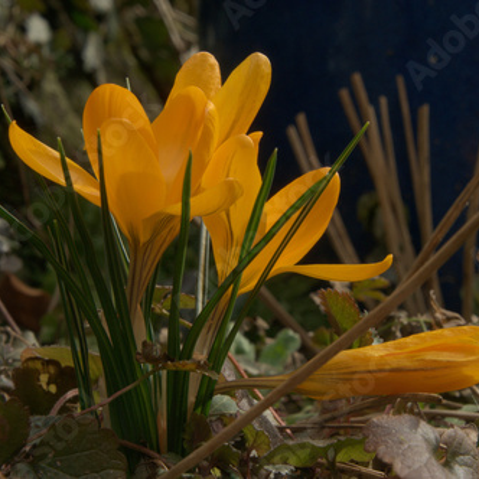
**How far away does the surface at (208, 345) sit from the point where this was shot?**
The depth is 12.5 inches.

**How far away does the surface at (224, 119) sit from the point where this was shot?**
The depth is 12.3 inches.

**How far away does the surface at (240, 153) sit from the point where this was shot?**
The depth is 11.5 inches.

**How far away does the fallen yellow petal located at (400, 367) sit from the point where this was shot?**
The depth is 11.8 inches.

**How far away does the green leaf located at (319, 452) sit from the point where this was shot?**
The depth is 12.2 inches.

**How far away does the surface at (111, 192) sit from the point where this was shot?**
The depth is 11.7 inches.

